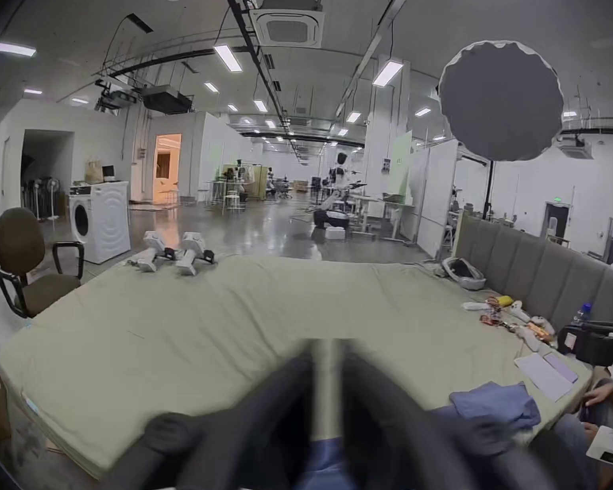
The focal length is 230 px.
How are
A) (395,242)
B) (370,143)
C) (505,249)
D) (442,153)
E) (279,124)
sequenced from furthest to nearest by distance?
(279,124)
(370,143)
(395,242)
(442,153)
(505,249)

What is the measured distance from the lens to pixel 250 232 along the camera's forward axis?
382.6 cm

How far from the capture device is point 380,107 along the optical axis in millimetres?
5471

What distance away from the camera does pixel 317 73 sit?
586.6 centimetres

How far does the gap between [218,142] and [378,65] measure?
5632mm

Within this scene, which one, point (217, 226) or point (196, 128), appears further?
point (196, 128)

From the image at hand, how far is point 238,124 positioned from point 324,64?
3.578 meters

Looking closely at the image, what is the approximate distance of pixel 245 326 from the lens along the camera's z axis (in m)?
0.621

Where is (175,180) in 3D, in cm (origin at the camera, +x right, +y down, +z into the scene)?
(-429.8, -207.9, 641.5)

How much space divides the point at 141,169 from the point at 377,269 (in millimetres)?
7912

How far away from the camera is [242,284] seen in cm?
88.0

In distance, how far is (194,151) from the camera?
242.81 inches

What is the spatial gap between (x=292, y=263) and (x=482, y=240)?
107.7 cm

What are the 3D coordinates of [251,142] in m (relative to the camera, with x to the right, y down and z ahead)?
(-1.939, -3.507, 7.139)

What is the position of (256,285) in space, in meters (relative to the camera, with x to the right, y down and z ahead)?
(-0.204, 0.163, 0.888)

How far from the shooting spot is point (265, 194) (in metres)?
7.239

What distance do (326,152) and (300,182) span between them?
4.356 ft

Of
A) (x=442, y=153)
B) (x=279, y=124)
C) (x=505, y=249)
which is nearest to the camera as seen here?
(x=505, y=249)

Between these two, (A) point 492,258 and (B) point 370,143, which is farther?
(B) point 370,143

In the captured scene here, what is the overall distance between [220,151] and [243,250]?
5.677m

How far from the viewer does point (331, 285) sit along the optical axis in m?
0.946

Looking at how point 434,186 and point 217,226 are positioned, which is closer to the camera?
point 434,186

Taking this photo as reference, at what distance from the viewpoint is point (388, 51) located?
433.6cm
